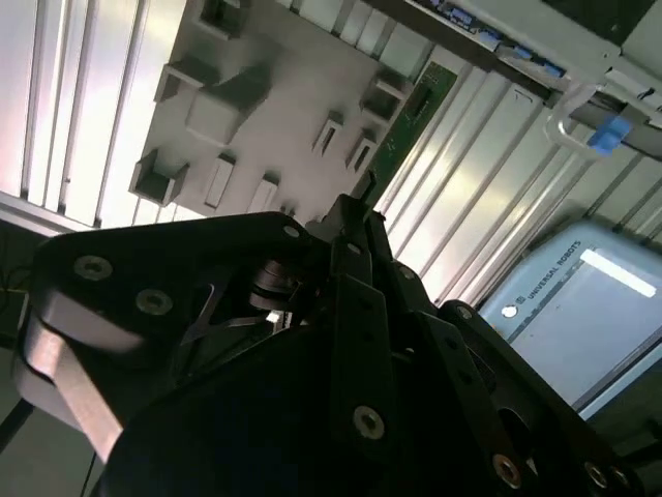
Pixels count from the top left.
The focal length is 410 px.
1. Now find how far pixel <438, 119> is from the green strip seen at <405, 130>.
They're about 0.251 meters apart.
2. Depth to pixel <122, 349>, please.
I'd say 0.069 meters.
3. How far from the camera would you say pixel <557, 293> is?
About 0.446 meters from the camera.
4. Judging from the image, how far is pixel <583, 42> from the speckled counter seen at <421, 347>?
No speckled counter in view, so I can't say.
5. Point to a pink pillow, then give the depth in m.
I don't see a pink pillow.
